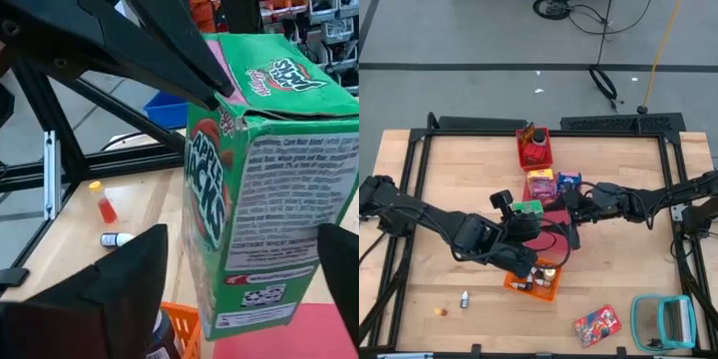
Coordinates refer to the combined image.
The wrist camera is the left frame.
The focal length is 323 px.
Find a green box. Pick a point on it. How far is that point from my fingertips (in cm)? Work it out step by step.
Where the fingertips would meet: pixel (243, 235), depth ~ 10.9 cm
Green box: pixel (274, 168), depth ~ 8.8 cm
Forward = object depth - fingertip depth = 8.8 - 10.9 = -2.1 cm
Right of the fingertips ~ 0.7 cm
Down from the fingertips ~ -2.2 cm
Total distance = sqrt(forward**2 + right**2 + down**2) = sqrt((-2.1)**2 + 0.7**2 + (-2.2)**2) = 3.1 cm
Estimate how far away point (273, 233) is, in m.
0.11
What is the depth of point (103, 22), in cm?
9.6
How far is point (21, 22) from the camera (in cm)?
10.4
